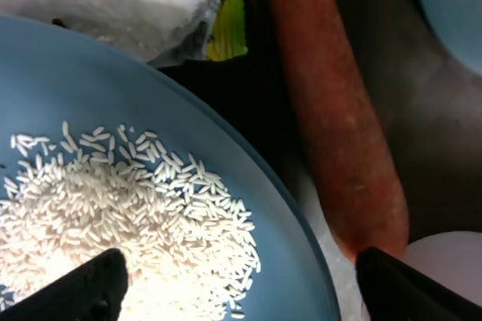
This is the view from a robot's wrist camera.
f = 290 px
In the camera image, if the gripper moves a little to the right, is it moving toward or away from the rice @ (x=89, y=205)?
A: toward
B: away from

B

If this photo were mirrored side-to-side, on which side of centre would the rice be: right or left?
A: left
B: right

B

Would panning the wrist camera slightly left bring the carrot nearer the image centre?
A: no
B: yes

A

